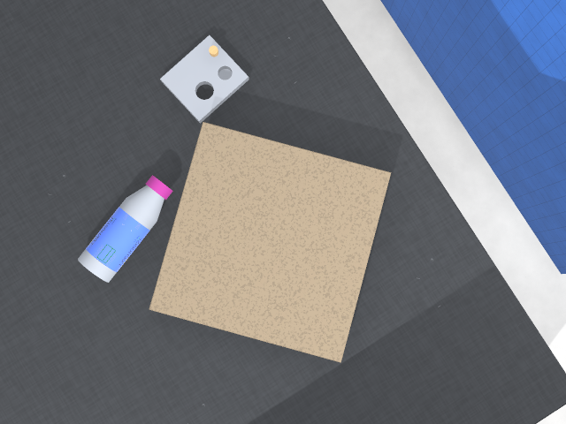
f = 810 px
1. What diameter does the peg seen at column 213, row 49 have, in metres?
0.011 meters
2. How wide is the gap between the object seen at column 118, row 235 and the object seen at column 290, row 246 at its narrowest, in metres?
0.015 meters
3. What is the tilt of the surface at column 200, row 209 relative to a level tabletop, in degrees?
0°
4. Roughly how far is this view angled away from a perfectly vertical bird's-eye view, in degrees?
5°
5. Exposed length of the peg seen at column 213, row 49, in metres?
0.010 meters
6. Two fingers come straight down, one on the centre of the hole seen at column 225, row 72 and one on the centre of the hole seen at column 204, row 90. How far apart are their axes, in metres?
0.032 meters
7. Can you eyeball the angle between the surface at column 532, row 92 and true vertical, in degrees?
0°
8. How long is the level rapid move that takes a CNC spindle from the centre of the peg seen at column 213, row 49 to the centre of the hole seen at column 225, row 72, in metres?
0.028 meters
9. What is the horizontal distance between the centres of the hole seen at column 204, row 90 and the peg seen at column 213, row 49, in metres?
0.047 meters
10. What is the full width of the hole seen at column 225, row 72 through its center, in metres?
0.017 meters
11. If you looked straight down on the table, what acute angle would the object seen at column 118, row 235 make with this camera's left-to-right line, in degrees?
52°
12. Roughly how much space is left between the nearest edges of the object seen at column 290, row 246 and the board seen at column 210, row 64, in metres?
0.011 meters
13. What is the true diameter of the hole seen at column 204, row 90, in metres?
0.022 meters
